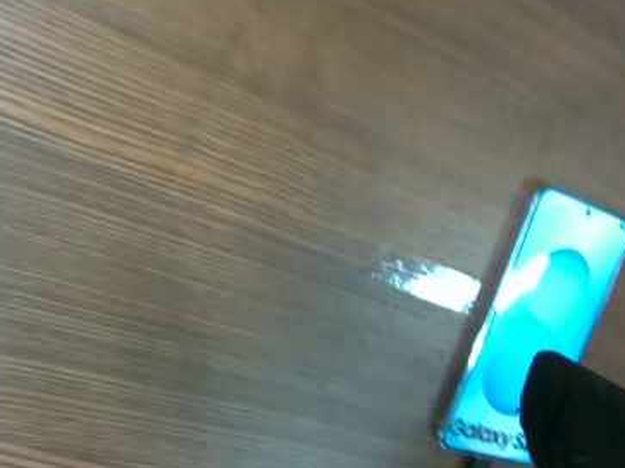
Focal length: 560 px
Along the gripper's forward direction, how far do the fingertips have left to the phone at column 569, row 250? That'd be 17.2 cm.
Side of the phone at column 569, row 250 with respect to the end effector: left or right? Easy: right.
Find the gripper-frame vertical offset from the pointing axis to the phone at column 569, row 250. It's 8.6 cm down.
